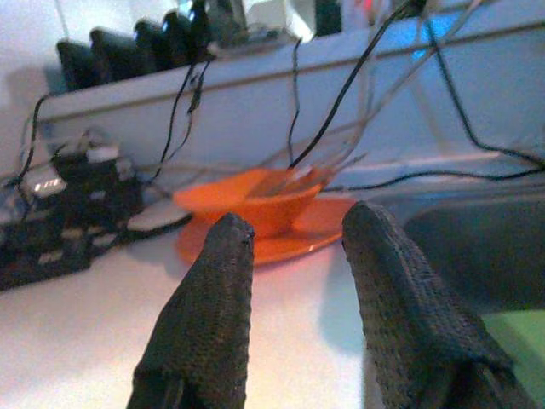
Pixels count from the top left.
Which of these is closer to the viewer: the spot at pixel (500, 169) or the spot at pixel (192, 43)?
The spot at pixel (500, 169)

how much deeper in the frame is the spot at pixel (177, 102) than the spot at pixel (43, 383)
35.8 centimeters

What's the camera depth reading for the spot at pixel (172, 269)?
37.1 centimeters

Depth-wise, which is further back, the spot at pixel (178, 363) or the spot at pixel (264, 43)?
The spot at pixel (264, 43)

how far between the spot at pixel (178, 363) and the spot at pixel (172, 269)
33.2 centimeters

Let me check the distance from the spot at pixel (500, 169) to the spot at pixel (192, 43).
54.2 centimeters

